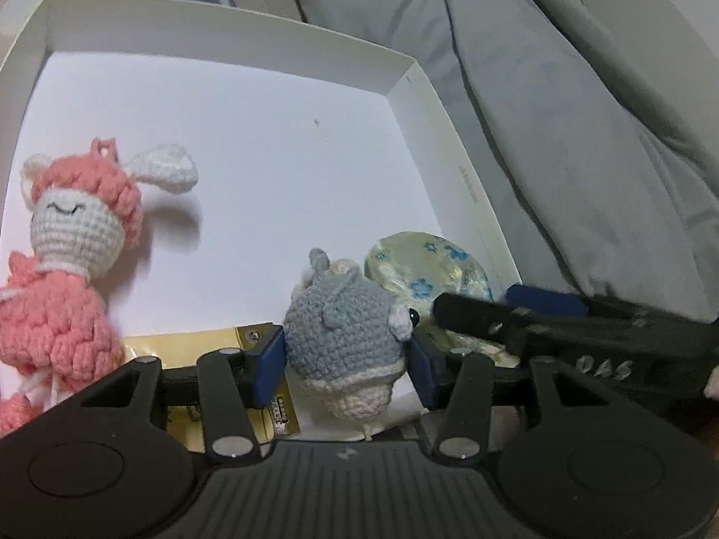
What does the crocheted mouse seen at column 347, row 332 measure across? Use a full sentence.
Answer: The span of the crocheted mouse seen at column 347, row 332 from edge to edge is 0.047m.
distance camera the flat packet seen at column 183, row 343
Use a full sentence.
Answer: Looking through the camera, the flat packet seen at column 183, row 343 is about 0.144m away.
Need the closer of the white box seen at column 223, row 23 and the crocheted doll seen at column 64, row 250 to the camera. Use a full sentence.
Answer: Of the white box seen at column 223, row 23 and the crocheted doll seen at column 64, row 250, the camera is closer to the crocheted doll.
